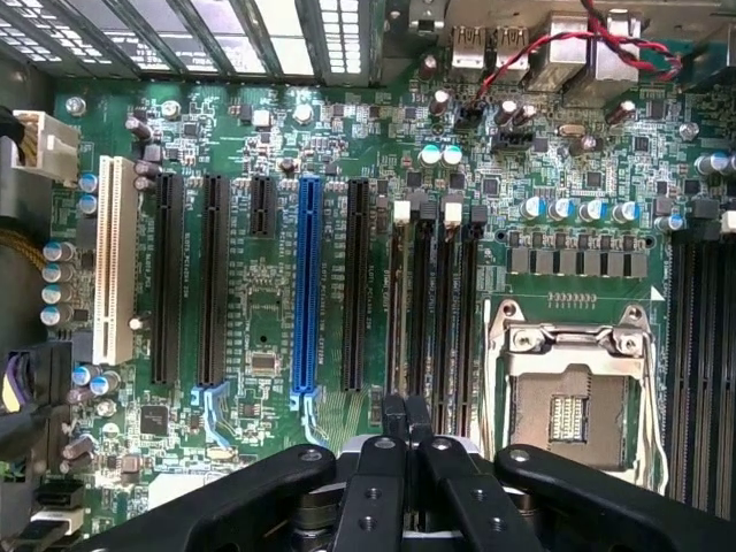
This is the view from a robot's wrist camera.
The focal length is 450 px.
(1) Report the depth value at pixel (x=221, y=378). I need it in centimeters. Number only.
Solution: 19.5
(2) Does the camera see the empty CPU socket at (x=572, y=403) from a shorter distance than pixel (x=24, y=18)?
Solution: No
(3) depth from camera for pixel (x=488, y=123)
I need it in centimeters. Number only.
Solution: 19.7
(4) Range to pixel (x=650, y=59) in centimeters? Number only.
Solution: 19.1
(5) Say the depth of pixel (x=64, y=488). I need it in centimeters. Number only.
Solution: 19.3
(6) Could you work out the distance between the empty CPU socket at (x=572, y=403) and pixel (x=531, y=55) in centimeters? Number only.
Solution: 14.8
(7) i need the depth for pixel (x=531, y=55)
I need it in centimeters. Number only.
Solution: 18.3
